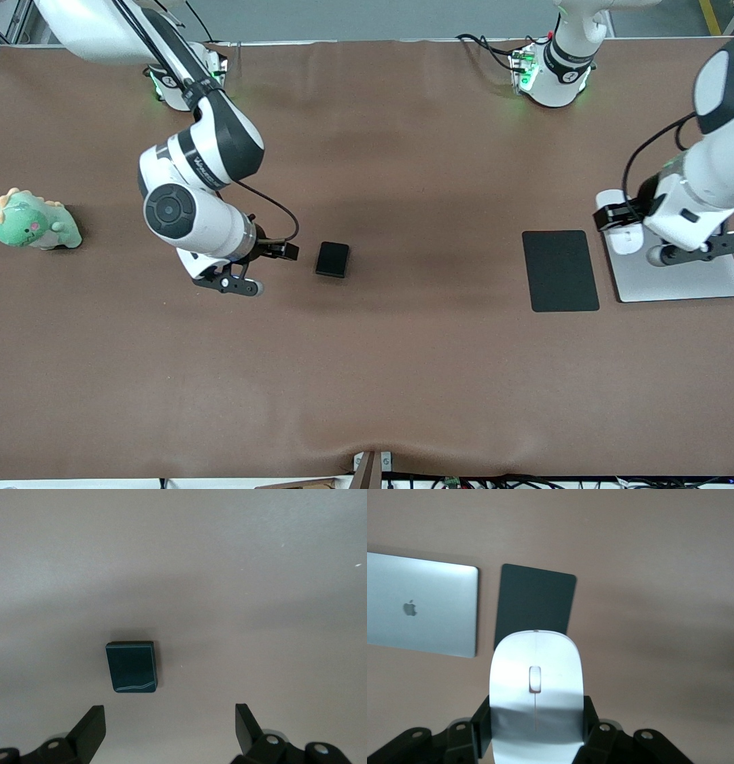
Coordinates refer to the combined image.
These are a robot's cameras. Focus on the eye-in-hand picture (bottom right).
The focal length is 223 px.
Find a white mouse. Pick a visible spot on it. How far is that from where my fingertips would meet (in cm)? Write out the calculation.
Where the fingertips would meet: pixel (538, 712), depth ≈ 16.4 cm
White mouse: pixel (537, 684), depth ≈ 13.4 cm
Forward = object depth − fingertip depth = 13.4 − 16.4 = -3.0 cm
Right of the fingertips ≈ 0.1 cm
Down from the fingertips ≈ -2.9 cm
Total distance = √(forward² + right² + down²) = √((-3.0)² + 0.1² + (-2.9)²) = 4.2 cm
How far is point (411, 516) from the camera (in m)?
0.450
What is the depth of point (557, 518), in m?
0.443
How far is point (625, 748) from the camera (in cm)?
10.6
